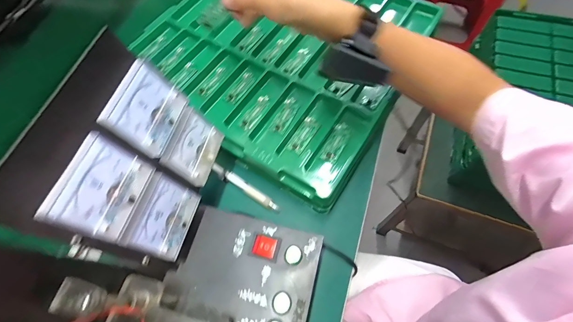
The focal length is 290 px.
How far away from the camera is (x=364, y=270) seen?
527mm

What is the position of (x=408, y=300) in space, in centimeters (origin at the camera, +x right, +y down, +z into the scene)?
(17.2, 19.8, 40.8)

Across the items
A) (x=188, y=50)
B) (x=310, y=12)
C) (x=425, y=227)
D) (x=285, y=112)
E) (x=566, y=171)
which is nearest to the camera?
(x=566, y=171)

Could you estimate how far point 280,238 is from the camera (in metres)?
0.31

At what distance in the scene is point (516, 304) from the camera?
0.749ft

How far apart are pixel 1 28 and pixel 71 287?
64.4 centimetres

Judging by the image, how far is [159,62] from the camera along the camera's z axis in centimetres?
44.7

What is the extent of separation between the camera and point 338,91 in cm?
40.6

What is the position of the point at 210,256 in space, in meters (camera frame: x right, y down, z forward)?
(-0.082, 0.102, 0.307)

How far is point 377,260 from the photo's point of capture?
541mm

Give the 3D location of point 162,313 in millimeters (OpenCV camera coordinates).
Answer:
(-96, 118, 222)

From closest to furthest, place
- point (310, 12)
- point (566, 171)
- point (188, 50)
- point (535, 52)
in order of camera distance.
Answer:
point (566, 171) → point (310, 12) → point (188, 50) → point (535, 52)

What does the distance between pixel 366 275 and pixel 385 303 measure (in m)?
0.11

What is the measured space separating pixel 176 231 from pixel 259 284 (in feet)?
0.32

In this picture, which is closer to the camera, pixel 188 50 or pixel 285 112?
pixel 285 112

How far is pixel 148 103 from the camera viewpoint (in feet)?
0.82

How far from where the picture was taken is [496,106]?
28.4cm

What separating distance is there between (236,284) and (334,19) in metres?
0.28

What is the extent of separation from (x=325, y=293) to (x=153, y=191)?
0.22 m

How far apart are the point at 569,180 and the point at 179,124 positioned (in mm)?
335

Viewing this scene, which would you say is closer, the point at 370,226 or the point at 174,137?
the point at 174,137

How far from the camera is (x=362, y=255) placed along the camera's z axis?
1.796 feet

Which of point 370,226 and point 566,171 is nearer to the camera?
point 566,171
